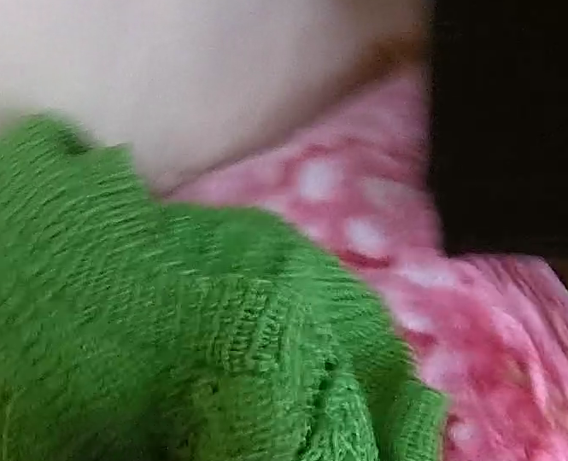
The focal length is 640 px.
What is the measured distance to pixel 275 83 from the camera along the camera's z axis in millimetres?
273

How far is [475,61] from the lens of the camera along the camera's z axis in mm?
135

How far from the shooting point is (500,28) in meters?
0.129

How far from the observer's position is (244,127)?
0.270m

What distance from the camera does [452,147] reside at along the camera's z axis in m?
0.147

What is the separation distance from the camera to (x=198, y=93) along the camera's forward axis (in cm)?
25.2
